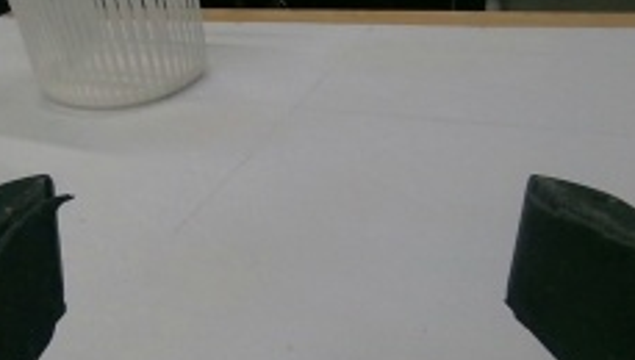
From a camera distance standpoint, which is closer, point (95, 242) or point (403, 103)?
point (95, 242)

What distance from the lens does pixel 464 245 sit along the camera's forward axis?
0.241m

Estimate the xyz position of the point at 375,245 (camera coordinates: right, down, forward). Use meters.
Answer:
(0.022, 0.026, 0.244)

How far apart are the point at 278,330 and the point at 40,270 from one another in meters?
0.133

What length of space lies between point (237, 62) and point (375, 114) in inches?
5.48

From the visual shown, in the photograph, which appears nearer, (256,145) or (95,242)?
(95,242)

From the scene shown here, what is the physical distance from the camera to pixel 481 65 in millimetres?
394

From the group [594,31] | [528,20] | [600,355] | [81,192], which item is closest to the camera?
[600,355]

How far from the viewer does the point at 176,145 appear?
331 millimetres

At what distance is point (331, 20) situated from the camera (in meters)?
0.534

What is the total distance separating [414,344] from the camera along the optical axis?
19.8cm

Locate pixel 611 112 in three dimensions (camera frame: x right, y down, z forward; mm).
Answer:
(146, -34, 325)

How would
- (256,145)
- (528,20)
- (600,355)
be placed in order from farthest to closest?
1. (528,20)
2. (256,145)
3. (600,355)

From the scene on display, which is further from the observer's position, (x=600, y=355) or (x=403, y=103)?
(x=403, y=103)

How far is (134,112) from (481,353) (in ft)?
0.870

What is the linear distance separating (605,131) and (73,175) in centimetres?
26.9

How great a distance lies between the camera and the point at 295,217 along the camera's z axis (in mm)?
264

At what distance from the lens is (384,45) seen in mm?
440

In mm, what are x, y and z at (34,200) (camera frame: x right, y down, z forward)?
(-40, 3, 82)

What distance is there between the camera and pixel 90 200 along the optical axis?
0.288 m

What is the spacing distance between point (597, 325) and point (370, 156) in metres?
0.220

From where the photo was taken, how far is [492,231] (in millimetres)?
246

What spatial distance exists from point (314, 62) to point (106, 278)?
238 mm
